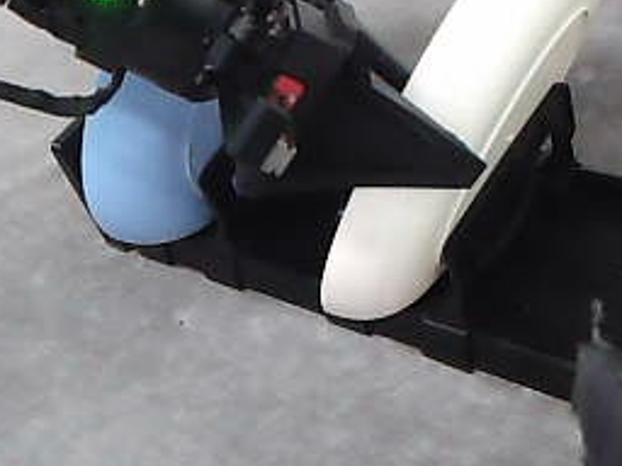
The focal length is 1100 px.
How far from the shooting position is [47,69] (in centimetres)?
76.1

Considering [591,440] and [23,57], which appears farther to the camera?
[23,57]

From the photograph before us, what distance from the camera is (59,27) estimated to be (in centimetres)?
35.3

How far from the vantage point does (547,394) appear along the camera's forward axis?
470mm

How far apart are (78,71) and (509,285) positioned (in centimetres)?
37.3

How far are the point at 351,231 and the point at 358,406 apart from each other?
118 millimetres

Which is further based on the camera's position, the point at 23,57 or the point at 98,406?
the point at 23,57

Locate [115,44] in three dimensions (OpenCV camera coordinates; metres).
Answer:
(-0.064, -0.062, 0.355)

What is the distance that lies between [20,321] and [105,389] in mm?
82

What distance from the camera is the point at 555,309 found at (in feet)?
1.597

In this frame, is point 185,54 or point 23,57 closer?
point 185,54

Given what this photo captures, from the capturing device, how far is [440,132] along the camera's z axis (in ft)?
1.206

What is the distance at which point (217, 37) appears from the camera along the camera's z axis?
1.159ft

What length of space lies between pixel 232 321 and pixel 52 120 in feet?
0.804

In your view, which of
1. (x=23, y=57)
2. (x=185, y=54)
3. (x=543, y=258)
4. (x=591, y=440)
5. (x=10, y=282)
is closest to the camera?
(x=591, y=440)

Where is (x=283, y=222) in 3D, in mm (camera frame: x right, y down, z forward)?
(-14, -6, 562)

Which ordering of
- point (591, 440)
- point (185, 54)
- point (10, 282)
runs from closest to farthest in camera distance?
point (591, 440) < point (185, 54) < point (10, 282)

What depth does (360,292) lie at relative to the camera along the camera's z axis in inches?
16.58

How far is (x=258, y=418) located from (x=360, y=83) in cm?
19.7

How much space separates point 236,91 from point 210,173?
5.96 inches

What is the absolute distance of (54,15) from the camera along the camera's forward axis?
34.8cm

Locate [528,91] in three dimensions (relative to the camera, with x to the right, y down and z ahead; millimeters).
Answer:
(79, -52, 400)

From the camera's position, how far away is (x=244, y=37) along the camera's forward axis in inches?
13.88
